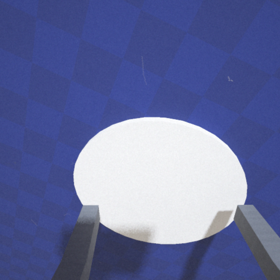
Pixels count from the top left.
What's the range from the camera to the coaster at (160, 180) (centimeters)? Answer in JSON. Answer: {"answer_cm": 11.9}
As seen in the photo, which lies farther from the camera: the spot at (238, 137) or the spot at (176, 8)? Answer in JSON. Answer: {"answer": "spot at (238, 137)"}
Say whether the spot at (250, 26) sits closer to the lens than the spot at (263, 188) does. Answer in JSON. Answer: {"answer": true}
Estimate depth: the spot at (63, 87). [centimeters] Answer in JSON. Answer: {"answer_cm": 9.9}
